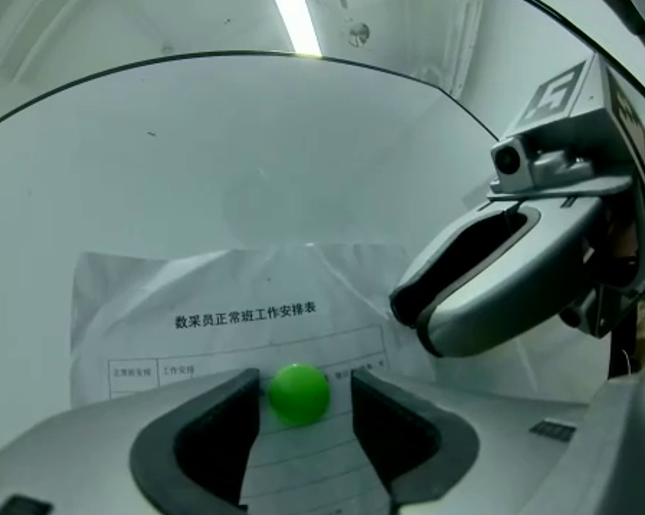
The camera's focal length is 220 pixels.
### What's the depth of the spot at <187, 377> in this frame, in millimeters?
85 mm.

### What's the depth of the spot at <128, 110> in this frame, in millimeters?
161 mm.

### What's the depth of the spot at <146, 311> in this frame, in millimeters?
92 mm.

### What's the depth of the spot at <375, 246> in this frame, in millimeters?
157 mm.

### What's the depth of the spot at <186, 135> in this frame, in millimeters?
162 mm.

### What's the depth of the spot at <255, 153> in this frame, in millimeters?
172 mm.

